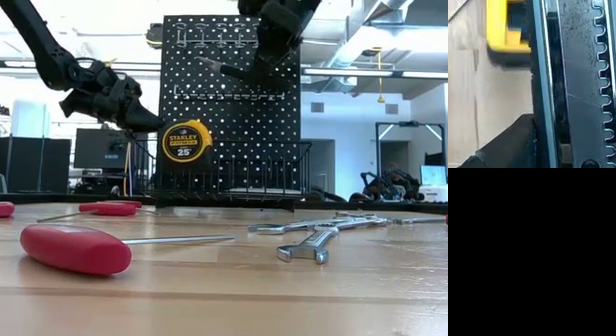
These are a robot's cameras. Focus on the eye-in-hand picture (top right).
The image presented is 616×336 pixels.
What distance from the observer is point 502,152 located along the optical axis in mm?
78

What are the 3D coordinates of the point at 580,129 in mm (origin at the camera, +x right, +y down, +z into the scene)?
(14, 13, 93)

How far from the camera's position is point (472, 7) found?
0.33 meters

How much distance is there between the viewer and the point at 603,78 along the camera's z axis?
92 millimetres

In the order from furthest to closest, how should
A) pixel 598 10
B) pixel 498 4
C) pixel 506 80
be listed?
pixel 506 80 → pixel 498 4 → pixel 598 10

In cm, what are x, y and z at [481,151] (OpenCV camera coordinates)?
(-1.2, 1.6, 7.8)

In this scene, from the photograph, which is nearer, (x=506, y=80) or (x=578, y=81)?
(x=578, y=81)

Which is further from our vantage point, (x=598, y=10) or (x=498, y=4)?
(x=498, y=4)

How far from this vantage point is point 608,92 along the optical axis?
9.2 centimetres

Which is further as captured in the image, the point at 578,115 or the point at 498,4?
the point at 498,4

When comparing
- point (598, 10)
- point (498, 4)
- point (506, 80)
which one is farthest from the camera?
point (506, 80)

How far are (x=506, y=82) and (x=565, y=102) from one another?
0.756ft

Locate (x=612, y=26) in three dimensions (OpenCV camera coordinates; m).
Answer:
(0.024, -0.017, 0.091)

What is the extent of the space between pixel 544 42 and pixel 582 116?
0.080 feet

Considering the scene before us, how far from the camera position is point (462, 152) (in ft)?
0.99

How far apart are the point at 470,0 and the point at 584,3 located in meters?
0.26

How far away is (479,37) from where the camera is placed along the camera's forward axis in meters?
0.32

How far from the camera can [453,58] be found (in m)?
0.32

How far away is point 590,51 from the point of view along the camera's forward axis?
92mm

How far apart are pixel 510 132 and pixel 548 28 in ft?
0.10

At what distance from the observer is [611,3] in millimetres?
92

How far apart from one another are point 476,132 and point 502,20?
13.8 cm

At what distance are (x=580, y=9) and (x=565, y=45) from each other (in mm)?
12
